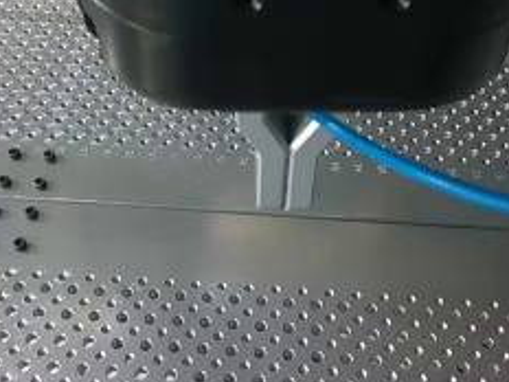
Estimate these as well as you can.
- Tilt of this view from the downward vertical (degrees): 38
